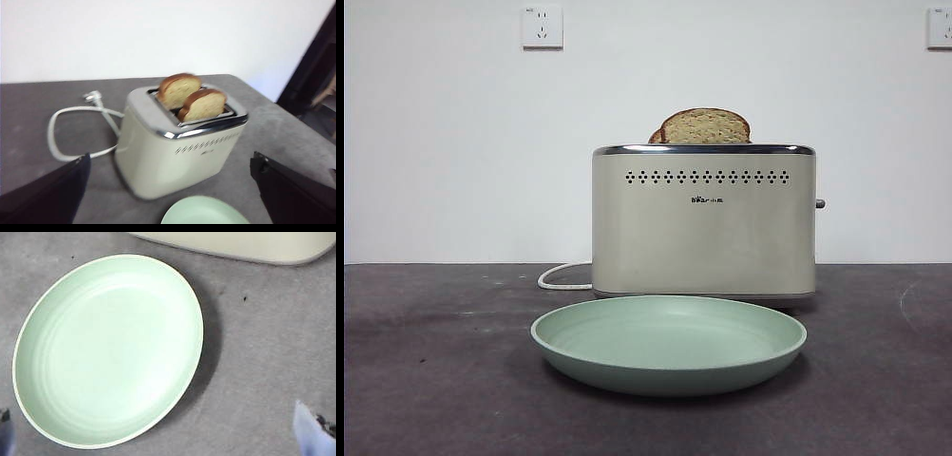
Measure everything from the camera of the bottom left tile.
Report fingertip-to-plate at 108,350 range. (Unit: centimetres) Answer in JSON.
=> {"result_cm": 28.4}
